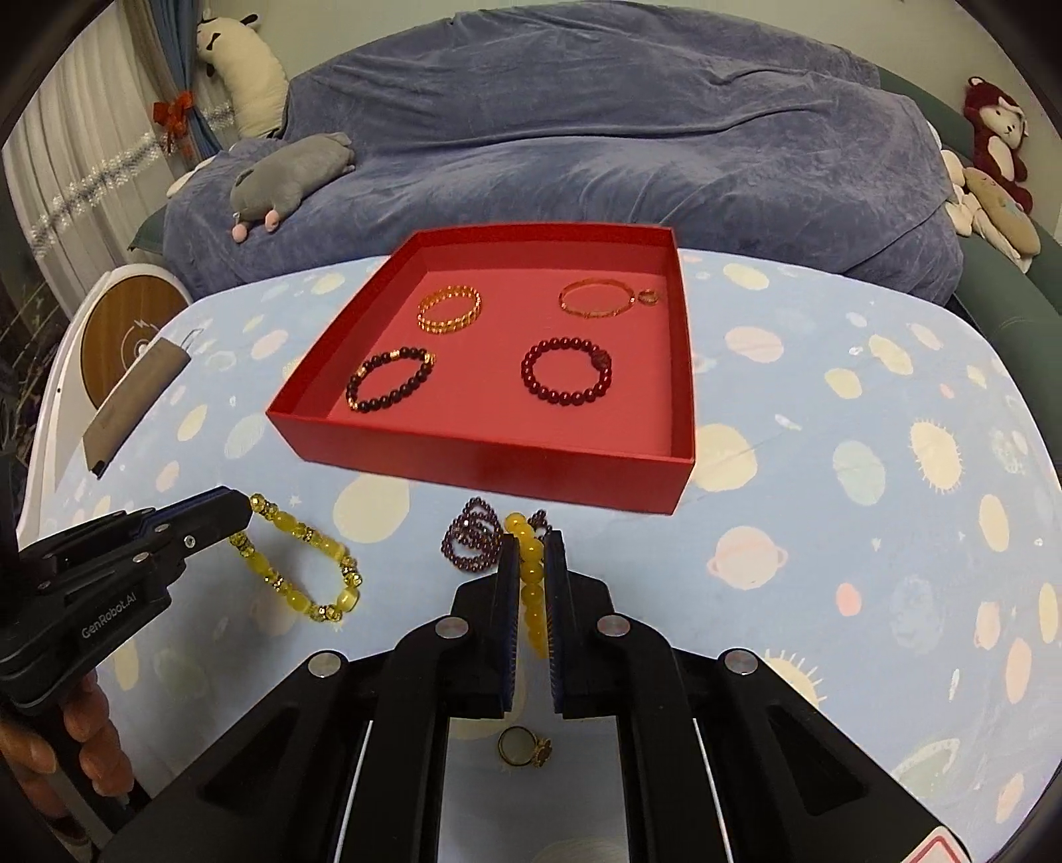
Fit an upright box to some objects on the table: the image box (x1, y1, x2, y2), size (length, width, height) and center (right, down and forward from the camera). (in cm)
red box: [267, 223, 694, 514]; [25.1, 24.8, 5.0]; [-2.1, -7.7, 28.0] cm

